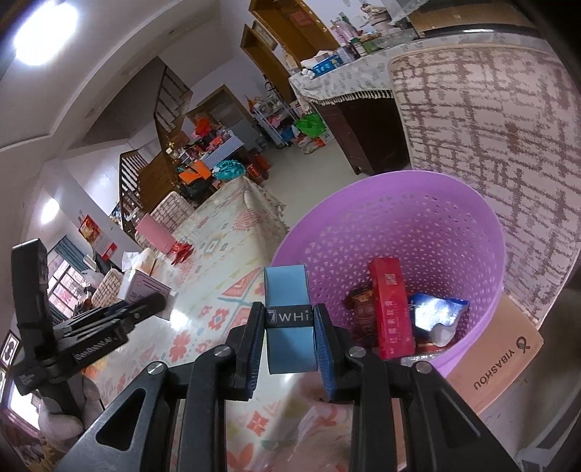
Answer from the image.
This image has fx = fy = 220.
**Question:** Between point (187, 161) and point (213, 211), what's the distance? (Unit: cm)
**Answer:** 270.0 cm

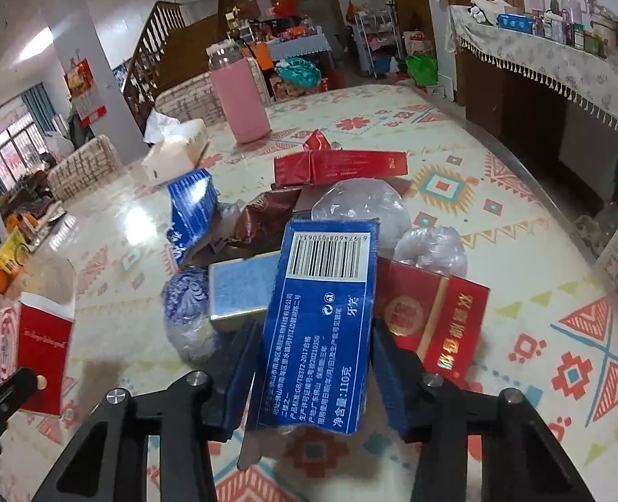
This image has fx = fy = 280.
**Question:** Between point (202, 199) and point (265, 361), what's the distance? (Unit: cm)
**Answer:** 17.8 cm

